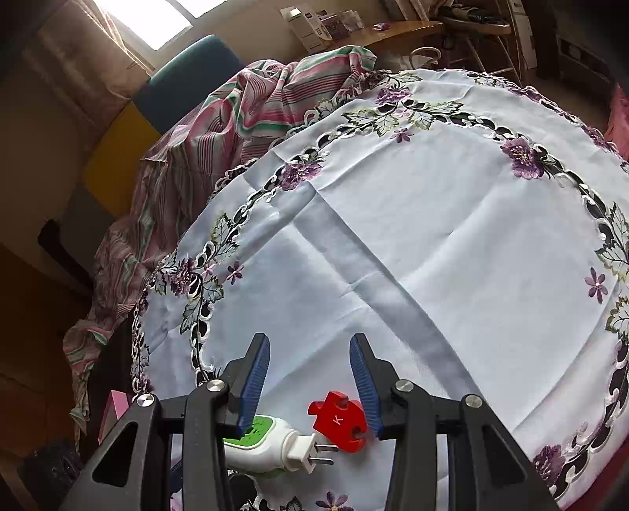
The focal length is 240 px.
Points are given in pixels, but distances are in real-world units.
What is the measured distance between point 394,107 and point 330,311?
30.2 cm

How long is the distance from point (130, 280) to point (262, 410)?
0.58 meters

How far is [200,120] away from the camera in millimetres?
392

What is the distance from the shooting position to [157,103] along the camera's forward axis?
549mm

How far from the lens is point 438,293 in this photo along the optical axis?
0.16 m

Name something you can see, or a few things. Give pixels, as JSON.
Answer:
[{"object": "tray", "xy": [118, 405]}]

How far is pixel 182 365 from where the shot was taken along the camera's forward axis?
260 mm

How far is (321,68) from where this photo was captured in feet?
1.04

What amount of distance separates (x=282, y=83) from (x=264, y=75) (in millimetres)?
69

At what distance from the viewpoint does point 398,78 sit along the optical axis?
0.30m

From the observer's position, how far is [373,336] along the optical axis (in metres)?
0.17

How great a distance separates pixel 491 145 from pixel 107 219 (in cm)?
114.1

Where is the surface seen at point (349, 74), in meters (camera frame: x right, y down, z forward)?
(0.073, -0.358, 0.318)

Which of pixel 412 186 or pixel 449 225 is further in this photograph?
pixel 412 186

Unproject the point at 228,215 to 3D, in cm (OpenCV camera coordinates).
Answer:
(-12.1, -8.9, 34.3)

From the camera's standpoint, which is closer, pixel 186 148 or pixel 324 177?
pixel 324 177

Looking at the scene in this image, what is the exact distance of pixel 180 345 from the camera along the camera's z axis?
0.912ft

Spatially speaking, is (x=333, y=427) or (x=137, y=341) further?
(x=137, y=341)
